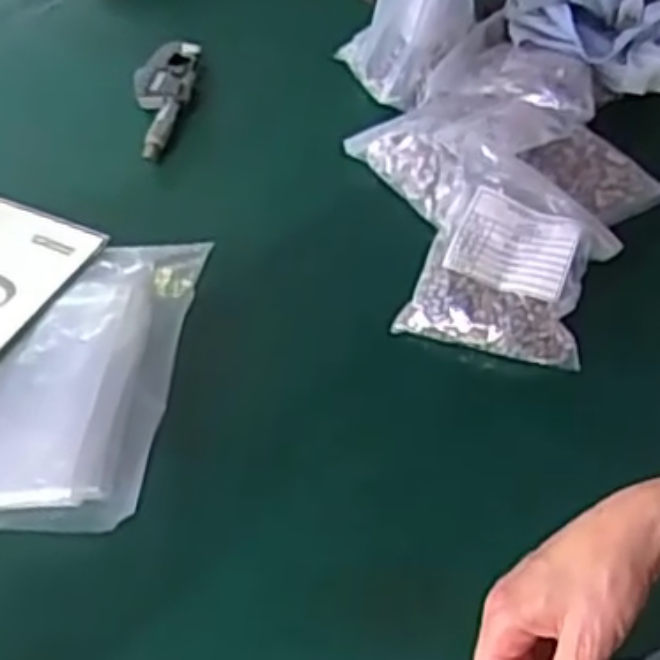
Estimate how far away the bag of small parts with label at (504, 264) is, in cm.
78.2
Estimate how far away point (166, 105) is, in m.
0.972
